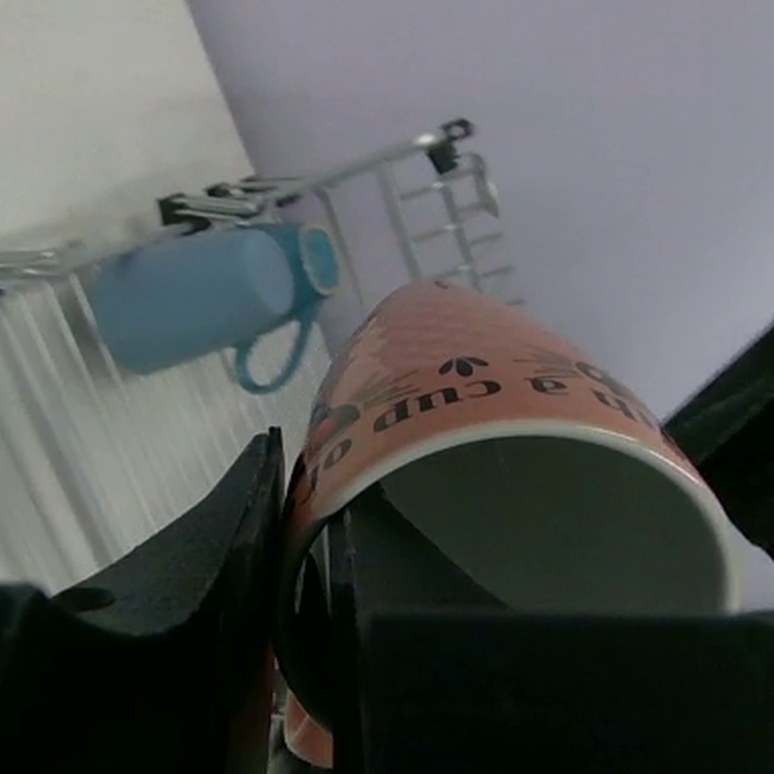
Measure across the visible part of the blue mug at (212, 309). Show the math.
Real size ≈ 14.7 cm
Endpoints: (93, 309), (318, 309)
Apparent size = 318 − 93 = 225 px
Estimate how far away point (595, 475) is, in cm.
14.1
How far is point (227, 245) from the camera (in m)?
0.454
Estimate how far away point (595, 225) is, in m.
0.766
